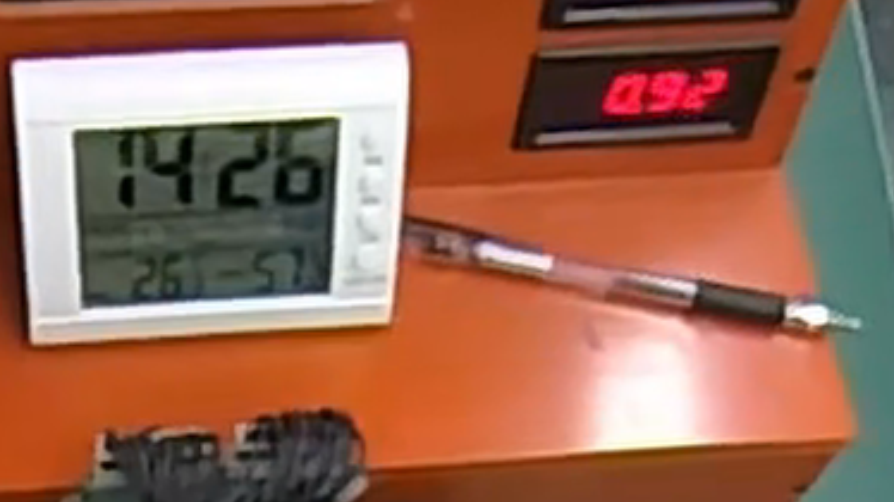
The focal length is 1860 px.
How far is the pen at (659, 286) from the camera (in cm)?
58.8
